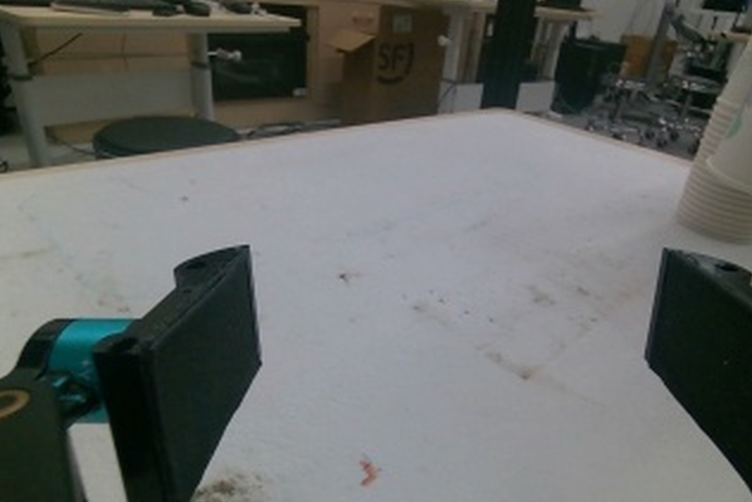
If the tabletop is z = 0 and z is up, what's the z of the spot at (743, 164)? Approximately 0.091 m.
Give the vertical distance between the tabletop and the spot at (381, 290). Approximately 0.000 m.
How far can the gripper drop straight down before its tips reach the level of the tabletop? Approximately 0.094 m.
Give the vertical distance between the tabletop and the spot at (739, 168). Approximately 0.088 m.
